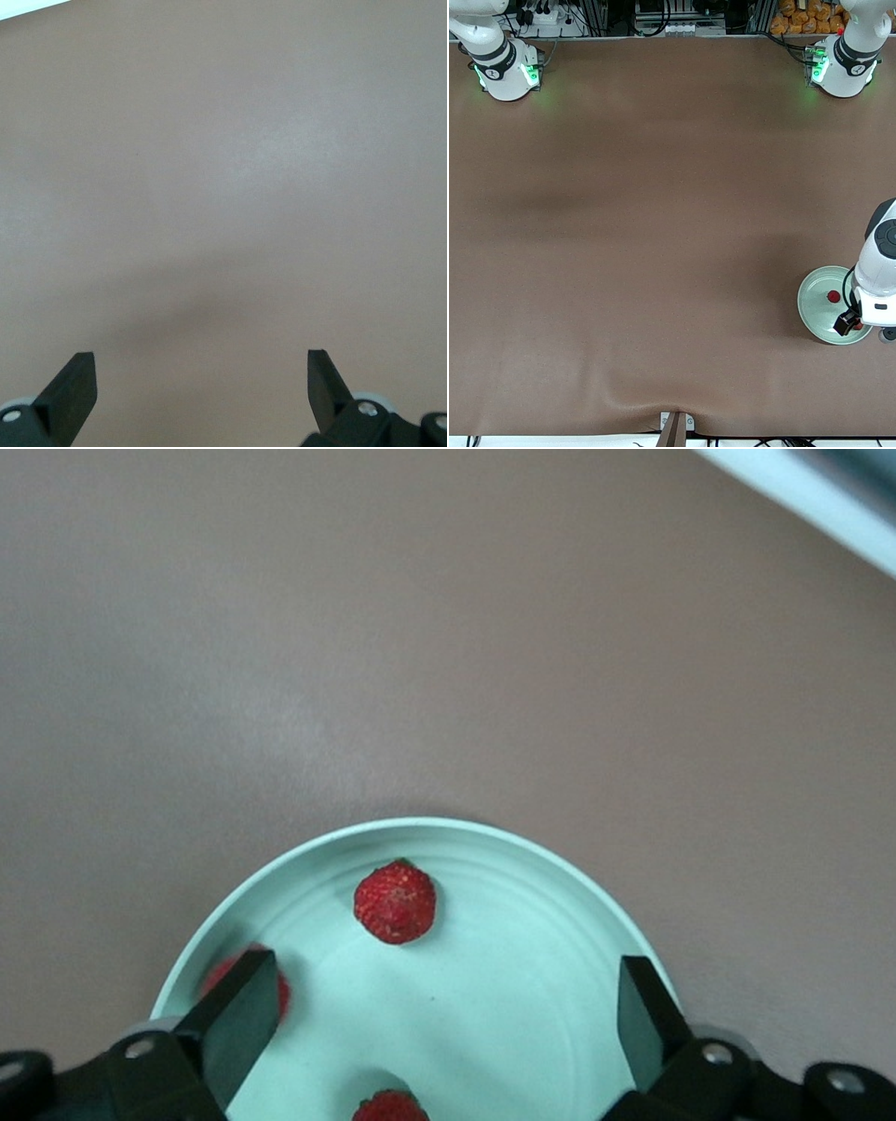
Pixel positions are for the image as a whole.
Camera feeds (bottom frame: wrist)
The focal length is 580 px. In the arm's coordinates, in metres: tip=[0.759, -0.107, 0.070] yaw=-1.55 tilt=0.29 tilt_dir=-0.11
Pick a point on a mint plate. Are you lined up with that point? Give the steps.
Mint plate: at (510, 867)
Spot straight below the gripper: (454, 957)
Error right in the picture ≈ 0.024 m
Error up in the picture ≈ 0.035 m
Picture right, in the arm's axes = (cos(yaw), sin(yaw)) = (cos(-1.55), sin(-1.55)) = (0.021, -1.000)
Picture up, in the arm's axes = (-sin(yaw), cos(yaw)) = (1.000, 0.021)
Move = error right * picture right + error up * picture up = 0.024 * (0.021, -1.000) + 0.035 * (1.000, 0.021) = (0.036, -0.023) m
Target = tip + move = (0.759, -0.107) + (0.036, -0.023) = (0.795, -0.130) m
Length of the move = sqrt(0.036^2 + (-0.023)^2) = 0.043 m
Lined up (within 0.02 m)? 0.043 >= 0.02, so no
